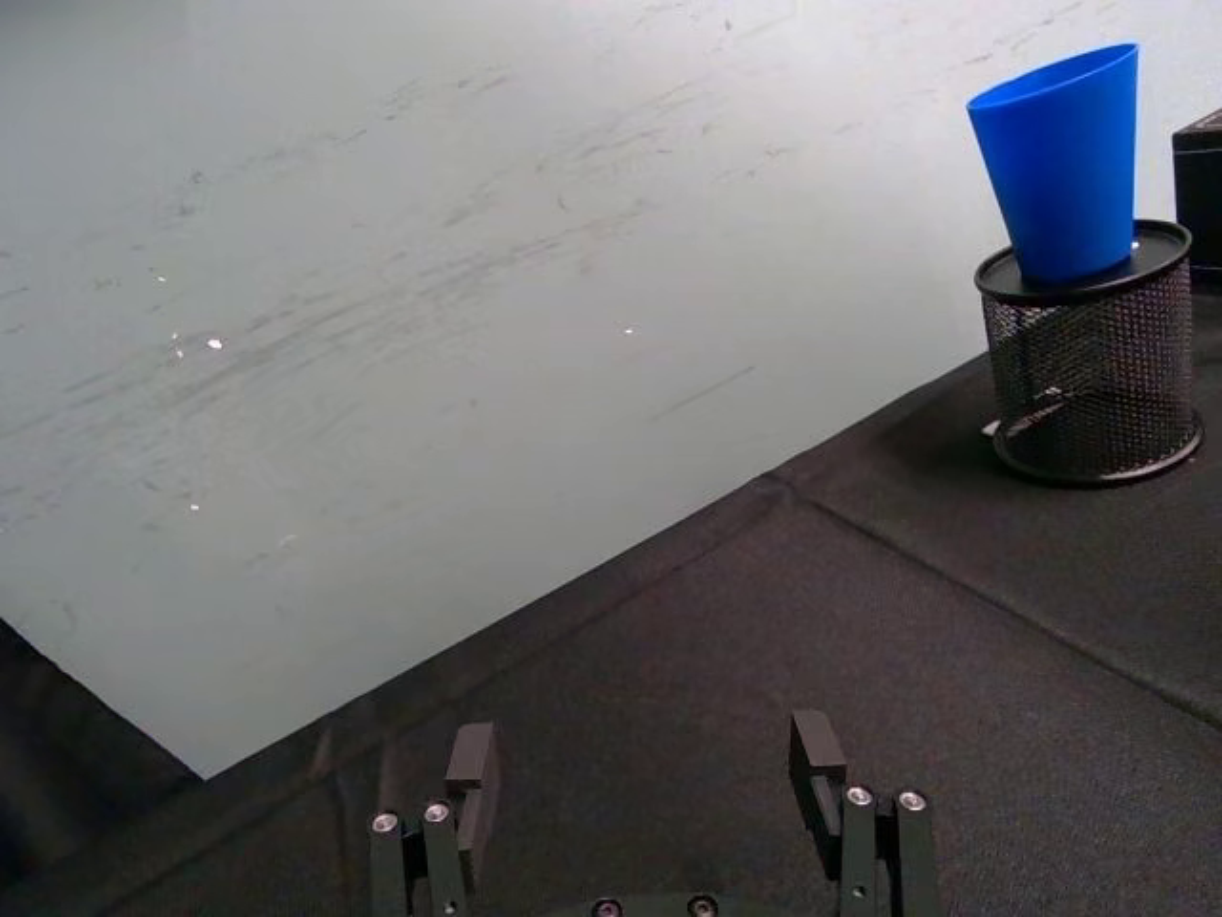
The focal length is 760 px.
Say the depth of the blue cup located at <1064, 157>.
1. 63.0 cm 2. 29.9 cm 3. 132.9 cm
2
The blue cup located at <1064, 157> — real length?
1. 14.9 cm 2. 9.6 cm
2
